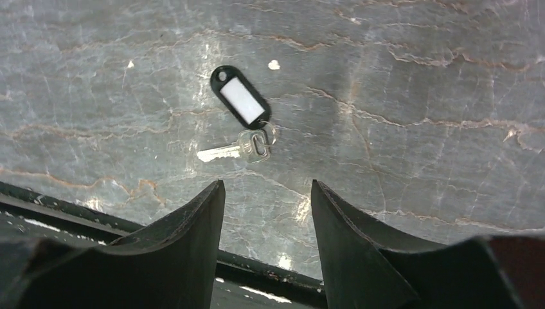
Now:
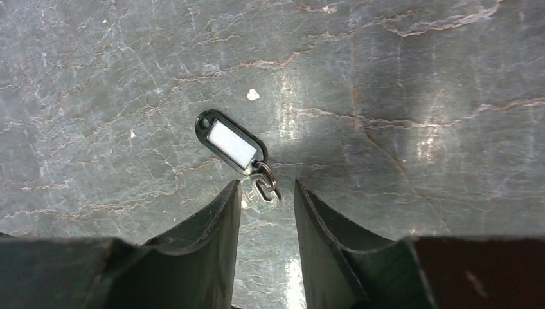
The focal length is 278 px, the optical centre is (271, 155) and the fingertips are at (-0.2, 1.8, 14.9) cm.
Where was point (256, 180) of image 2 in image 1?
[254, 136]
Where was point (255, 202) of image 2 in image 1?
[248, 154]
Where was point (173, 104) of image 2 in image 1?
[191, 49]
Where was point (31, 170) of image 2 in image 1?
out of view
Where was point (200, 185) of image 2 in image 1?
[196, 129]
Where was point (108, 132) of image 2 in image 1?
[98, 54]
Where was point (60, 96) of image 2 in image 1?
out of view
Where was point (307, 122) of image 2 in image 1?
[312, 99]
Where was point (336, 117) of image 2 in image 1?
[335, 101]
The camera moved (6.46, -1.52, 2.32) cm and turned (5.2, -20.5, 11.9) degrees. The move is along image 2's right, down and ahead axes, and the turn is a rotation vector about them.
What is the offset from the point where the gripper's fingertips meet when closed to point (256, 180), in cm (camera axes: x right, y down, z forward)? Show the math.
Same point in image 1: (254, 136)
Lens distortion: small
Without the rotation = (254, 136) rotated by (-5.2, 20.5, -11.9) degrees = (354, 154)
Shift in x = 354 - 256 = 98 px
Pixels from centre = 354 - 271 = 83 px
Depth = (focal length * move right - pixels from centre * move ahead) / shift = (278 * 6.46 - 83 * 2.32) / 98 = (1795.88 - 192.56) / 98 = 1603.32 / 98 = 16.4 cm
Right of the camera = (x - centre x) * depth / focal length = (256 - 271) * 16.4 / 278 = -0.9 cm
Down from the camera = (y - centre y) * depth / focal length = (180 - 155) * 16.4 / 278 = 1.5 cm
Offset = (right, down, depth) - fingertips = (-0.9, 1.5, 16.4) - (-0.2, 1.8, 14.9) = (-0.7, -0.3, 1.5) cm
Between the fingers? maybe
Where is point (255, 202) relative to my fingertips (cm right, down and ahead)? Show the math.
Same point in image 1: (248, 154)
Lens distortion: small
Without the rotation = (248, 154) rotated by (-5.2, 20.5, -11.9) degrees = (352, 174)
Shift in x = 352 - 255 = 97 px
Pixels from centre = 352 - 271 = 81 px
Depth = (focal length * move right - pixels from centre * move ahead) / shift = (278 * 6.46 - 81 * 2.32) / 97 = (1795.88 - 187.92) / 97 = 1607.96 / 97 = 16.6 cm
Right of the camera = (x - centre x) * depth / focal length = (255 - 271) * 16.6 / 278 = -1.0 cm
Down from the camera = (y - centre y) * depth / focal length = (202 - 155) * 16.6 / 278 = 2.8 cm
Offset = (right, down, depth) - fingertips = (-1.0, 2.8, 16.6) - (-0.2, 1.8, 14.9) = (-0.8, 1.0, 1.7) cm
Between the fingers? no
